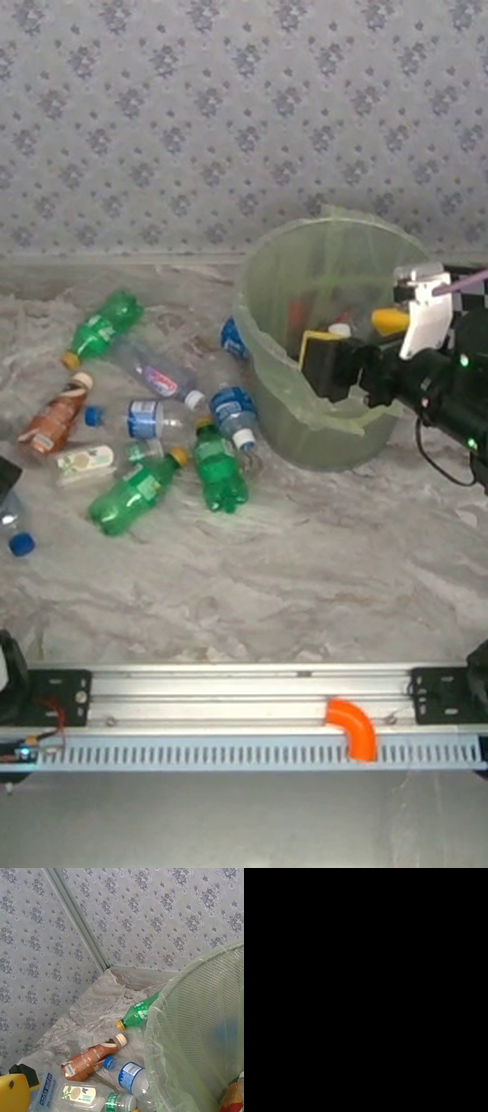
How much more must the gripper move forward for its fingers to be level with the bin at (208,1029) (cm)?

22.3 cm.

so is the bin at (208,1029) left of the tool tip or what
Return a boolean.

False

